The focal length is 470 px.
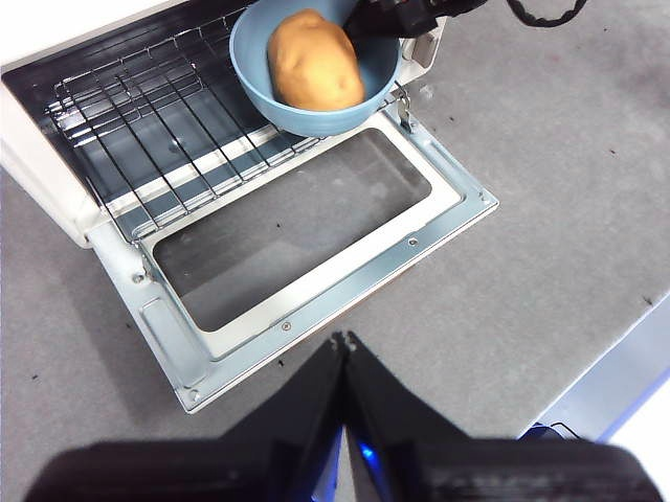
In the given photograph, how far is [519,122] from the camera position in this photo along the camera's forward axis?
0.497 m

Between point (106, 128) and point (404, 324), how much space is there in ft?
0.975

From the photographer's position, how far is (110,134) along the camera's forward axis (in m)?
0.399

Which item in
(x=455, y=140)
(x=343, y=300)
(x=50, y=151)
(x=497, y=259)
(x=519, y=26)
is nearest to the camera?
(x=50, y=151)

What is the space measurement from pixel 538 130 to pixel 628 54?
0.574 ft

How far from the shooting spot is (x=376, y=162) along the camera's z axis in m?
0.466

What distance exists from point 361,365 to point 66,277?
1.222 ft

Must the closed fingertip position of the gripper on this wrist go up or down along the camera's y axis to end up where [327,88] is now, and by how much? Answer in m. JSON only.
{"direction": "up", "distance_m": 0.143}

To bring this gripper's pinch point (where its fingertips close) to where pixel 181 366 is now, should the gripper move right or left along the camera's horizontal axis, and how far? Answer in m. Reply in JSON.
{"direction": "left", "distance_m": 0.110}

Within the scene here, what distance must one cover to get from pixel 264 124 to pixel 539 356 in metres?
0.298

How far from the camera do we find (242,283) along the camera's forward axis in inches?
15.87

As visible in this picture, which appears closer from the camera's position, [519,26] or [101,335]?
[101,335]

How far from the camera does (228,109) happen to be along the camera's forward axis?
15.91 inches

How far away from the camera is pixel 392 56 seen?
13.62 inches

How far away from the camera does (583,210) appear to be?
45.3cm

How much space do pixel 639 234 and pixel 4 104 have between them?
49.6cm

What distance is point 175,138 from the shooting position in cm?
36.3

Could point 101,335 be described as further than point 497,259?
No

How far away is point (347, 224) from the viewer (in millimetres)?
434

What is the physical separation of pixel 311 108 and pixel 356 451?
0.278 metres

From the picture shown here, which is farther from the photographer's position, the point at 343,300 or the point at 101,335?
the point at 101,335

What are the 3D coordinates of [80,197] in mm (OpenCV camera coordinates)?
(-183, -38, 332)

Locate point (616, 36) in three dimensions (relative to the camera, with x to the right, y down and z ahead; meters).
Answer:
(0.324, -0.256, 0.566)

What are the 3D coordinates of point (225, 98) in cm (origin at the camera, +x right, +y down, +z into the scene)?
(-10.2, -13.3, 41.4)

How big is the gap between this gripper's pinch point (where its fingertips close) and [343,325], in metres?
0.270

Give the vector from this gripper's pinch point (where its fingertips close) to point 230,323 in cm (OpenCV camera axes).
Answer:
(-8.2, 2.2, 21.9)

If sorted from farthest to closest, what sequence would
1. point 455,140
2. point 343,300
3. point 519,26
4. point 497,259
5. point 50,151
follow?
point 519,26 → point 455,140 → point 497,259 → point 343,300 → point 50,151
